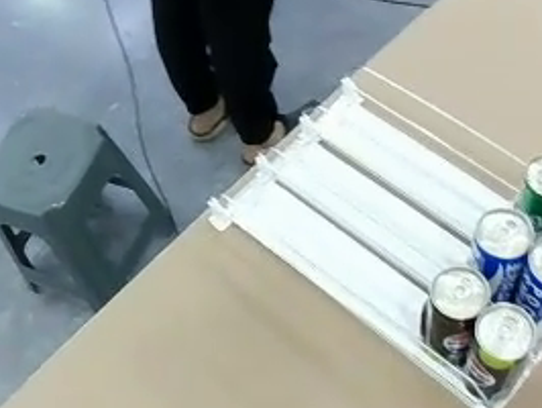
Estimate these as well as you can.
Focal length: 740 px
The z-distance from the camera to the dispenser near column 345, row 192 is 826 millimetres.
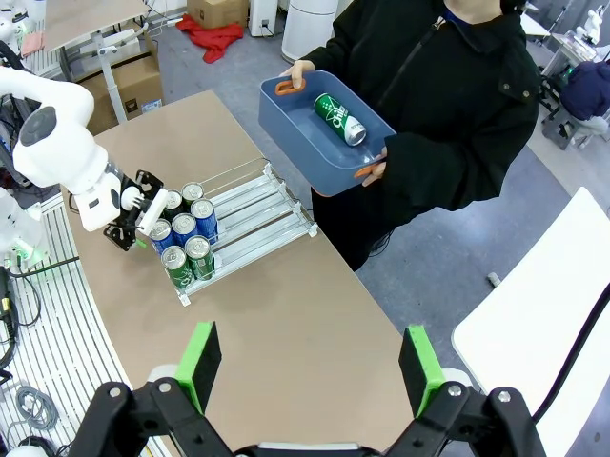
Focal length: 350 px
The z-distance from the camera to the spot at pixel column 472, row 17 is 490 millimetres.
